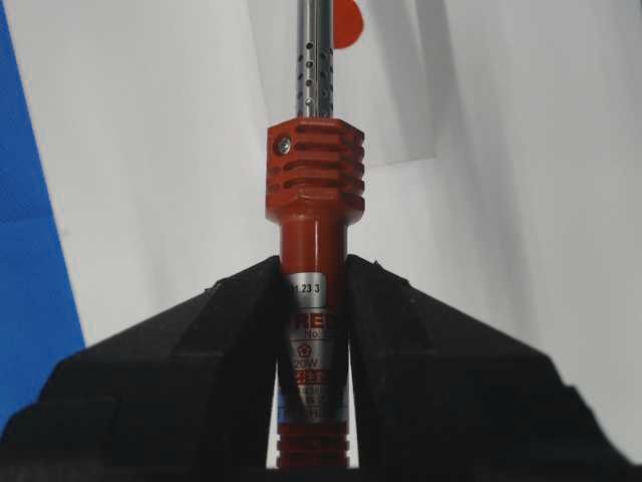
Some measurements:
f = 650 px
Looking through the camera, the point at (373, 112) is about 21.7 centimetres away.
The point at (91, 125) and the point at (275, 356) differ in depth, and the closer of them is the point at (275, 356).
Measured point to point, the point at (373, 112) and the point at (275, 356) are 10.2 centimetres apart.
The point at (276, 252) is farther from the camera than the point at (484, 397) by 16.8 centimetres.
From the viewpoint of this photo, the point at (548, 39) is 23.3 centimetres away.
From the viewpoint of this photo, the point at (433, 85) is 23.5 centimetres away.
